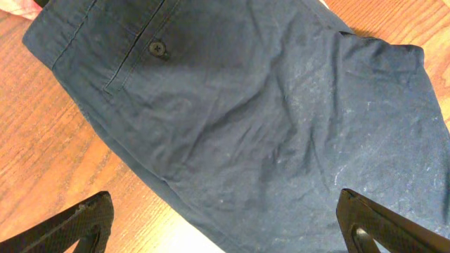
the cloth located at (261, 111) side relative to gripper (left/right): Right
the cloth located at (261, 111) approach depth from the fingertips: 16.1 cm
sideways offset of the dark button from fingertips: 6.9 cm left
